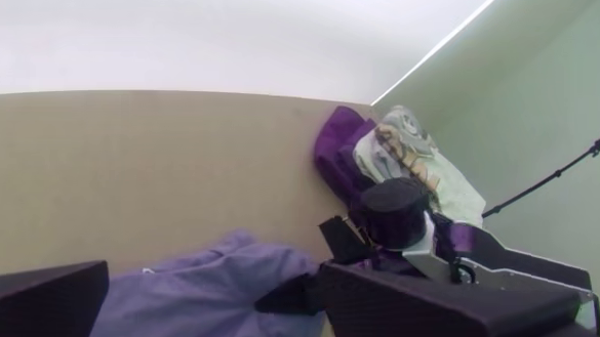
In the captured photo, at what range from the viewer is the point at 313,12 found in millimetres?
685

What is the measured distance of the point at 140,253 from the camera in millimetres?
371

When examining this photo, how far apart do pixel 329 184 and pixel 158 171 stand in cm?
32.0

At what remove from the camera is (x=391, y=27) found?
2.826ft

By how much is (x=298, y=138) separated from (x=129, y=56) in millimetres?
346

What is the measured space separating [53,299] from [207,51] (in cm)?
65.2

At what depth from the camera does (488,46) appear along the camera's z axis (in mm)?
1238

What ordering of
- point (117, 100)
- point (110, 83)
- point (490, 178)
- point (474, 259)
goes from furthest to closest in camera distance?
point (490, 178)
point (110, 83)
point (117, 100)
point (474, 259)

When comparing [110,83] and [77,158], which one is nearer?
[77,158]

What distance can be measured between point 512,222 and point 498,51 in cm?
84.3

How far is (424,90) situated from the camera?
133.8cm

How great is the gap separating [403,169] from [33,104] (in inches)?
23.35

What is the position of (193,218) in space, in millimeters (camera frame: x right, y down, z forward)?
(-137, 65, 441)

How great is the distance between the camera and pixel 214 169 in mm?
505

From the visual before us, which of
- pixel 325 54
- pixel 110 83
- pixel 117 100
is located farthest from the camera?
pixel 325 54

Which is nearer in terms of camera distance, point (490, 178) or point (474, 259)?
point (474, 259)

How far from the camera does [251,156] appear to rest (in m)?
0.566

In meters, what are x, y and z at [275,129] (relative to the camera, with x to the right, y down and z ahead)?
(-0.044, -0.070, 0.638)

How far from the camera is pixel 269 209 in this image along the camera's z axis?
0.533m

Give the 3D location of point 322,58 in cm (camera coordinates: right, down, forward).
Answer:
(6.5, -27.1, 85.8)

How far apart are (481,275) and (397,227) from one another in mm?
105

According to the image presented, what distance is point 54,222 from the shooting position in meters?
0.319

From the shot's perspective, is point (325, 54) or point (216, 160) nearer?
point (216, 160)
